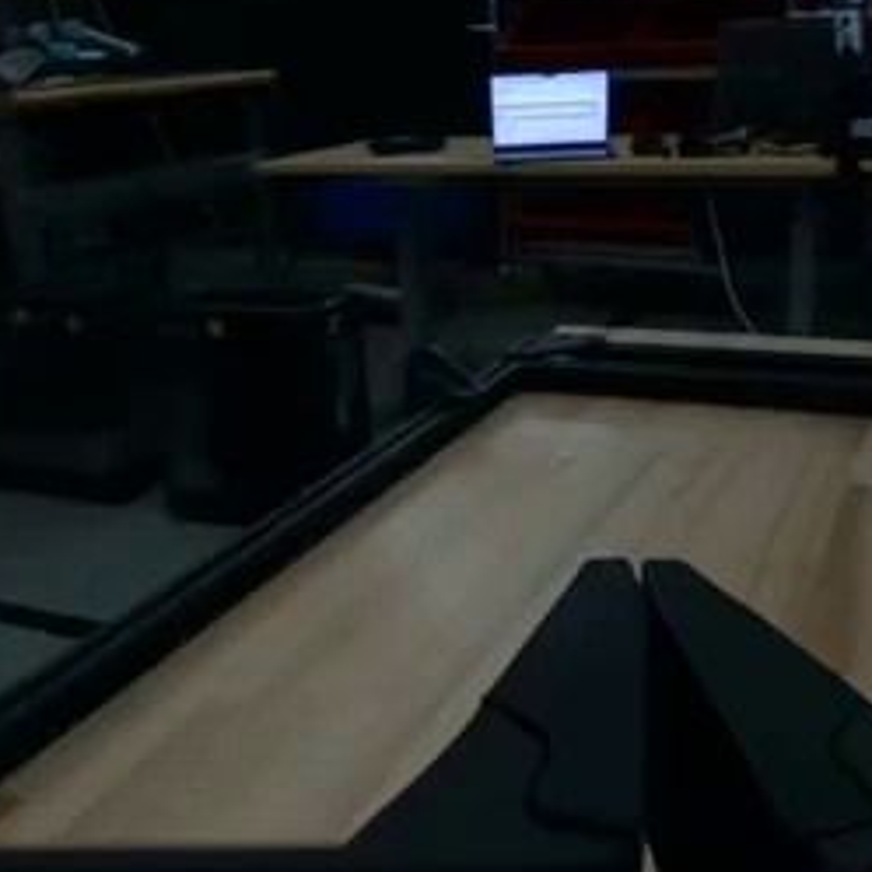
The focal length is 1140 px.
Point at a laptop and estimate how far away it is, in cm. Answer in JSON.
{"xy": [548, 106], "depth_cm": 292.7}
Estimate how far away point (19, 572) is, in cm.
248.7
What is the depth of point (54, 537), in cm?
266.7
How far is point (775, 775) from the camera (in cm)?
6.6
